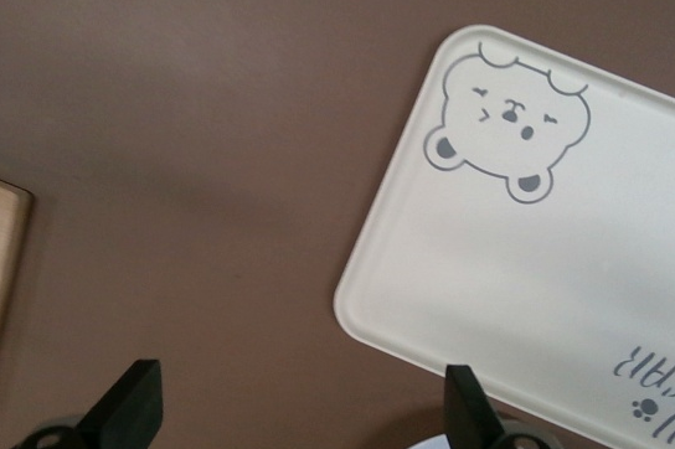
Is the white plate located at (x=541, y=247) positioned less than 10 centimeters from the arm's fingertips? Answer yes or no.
No
